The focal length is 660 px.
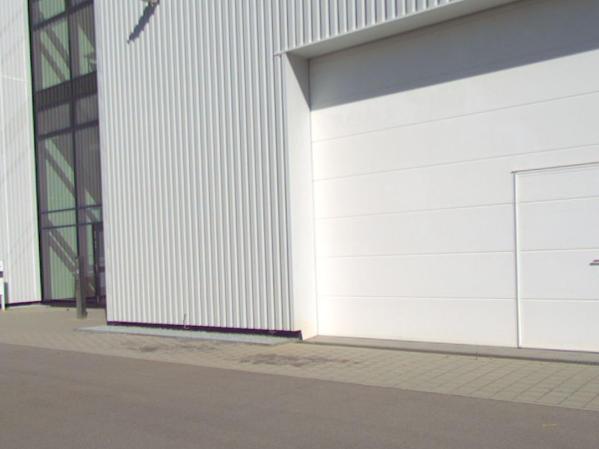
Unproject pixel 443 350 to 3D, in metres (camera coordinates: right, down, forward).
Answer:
(1.97, 1.71, 9.43)

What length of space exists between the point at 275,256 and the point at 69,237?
45.3 ft

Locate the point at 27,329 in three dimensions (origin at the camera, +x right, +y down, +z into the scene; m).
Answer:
(-6.13, 2.28, 14.17)

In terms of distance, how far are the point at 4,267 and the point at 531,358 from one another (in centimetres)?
1676

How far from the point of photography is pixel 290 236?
10.3m

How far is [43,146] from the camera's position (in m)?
21.4

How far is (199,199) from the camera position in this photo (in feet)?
37.5

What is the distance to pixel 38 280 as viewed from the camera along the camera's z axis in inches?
826

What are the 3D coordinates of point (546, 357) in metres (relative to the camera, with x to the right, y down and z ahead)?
(3.07, 1.64, 8.70)

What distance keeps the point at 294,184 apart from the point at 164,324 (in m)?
3.70

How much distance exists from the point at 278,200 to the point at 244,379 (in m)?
3.57

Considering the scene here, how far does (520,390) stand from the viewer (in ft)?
22.0

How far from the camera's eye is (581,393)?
644 cm

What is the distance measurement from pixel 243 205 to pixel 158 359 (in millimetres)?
2889

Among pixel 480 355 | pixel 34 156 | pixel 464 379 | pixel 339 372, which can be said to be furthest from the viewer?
pixel 34 156

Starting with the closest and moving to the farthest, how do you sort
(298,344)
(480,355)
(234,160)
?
1. (480,355)
2. (298,344)
3. (234,160)

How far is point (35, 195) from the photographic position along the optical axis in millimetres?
21133

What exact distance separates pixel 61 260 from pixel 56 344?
1110 centimetres

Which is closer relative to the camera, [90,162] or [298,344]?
[298,344]

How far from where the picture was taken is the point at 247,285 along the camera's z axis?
10797 millimetres

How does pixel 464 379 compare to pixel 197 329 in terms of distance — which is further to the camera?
pixel 197 329

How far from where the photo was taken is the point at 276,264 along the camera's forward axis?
10479mm

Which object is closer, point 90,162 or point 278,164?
point 278,164
